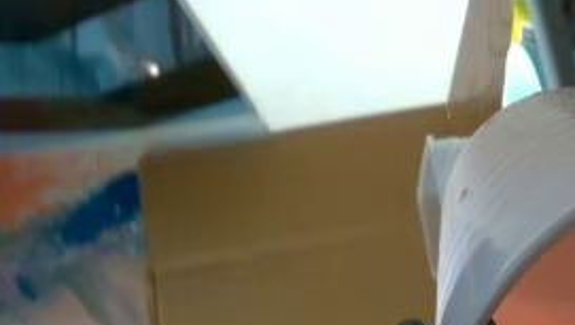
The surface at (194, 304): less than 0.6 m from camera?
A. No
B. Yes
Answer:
A
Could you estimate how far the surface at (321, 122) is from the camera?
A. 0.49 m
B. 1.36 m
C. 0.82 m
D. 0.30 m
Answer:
B
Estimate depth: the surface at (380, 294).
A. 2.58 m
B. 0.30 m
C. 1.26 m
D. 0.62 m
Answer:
C
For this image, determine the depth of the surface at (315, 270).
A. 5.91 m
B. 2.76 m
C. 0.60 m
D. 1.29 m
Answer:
D
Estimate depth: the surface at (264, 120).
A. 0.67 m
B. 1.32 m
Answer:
B
